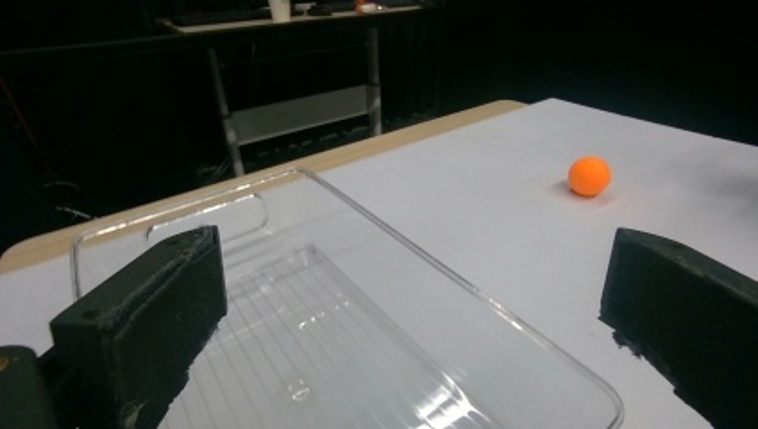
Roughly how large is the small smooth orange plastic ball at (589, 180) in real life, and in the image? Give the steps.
Actual span ≈ 4.1 cm
Opposite edges: (589, 156), (589, 195)
Span in the image = 195 − 156 = 39 px
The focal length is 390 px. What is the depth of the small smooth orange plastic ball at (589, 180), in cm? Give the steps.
Depth = focal length × actual span / span in the image = 390 × 4.1 / 39 = 41.0 cm
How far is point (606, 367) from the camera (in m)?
0.241
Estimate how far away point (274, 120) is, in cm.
176.7
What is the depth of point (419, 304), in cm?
29.0
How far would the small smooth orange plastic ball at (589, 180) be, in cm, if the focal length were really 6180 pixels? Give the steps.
Depth = focal length × actual span / span in the image = 6180 × 4.1 / 39 = 649.7 cm
